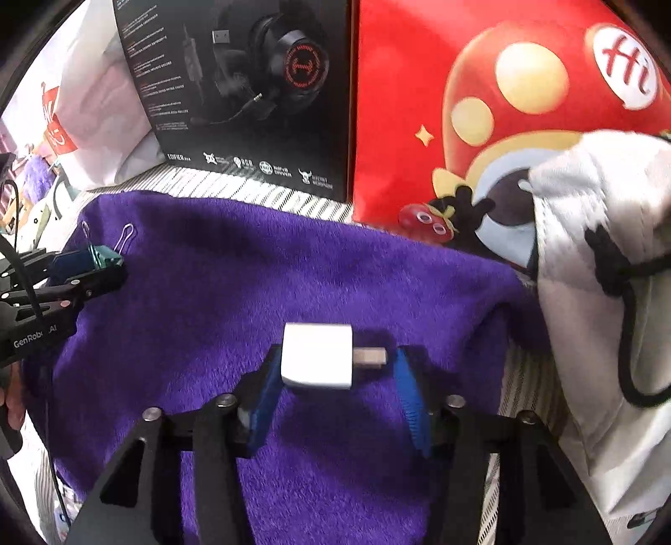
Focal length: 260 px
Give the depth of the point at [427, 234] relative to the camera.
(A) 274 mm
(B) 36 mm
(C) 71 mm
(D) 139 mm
D
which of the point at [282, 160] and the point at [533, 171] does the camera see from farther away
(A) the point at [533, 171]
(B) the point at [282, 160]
B
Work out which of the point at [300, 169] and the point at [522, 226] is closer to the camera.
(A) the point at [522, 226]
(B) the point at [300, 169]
A
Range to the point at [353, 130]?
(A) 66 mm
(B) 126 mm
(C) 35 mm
B
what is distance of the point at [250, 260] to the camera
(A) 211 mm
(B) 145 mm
B
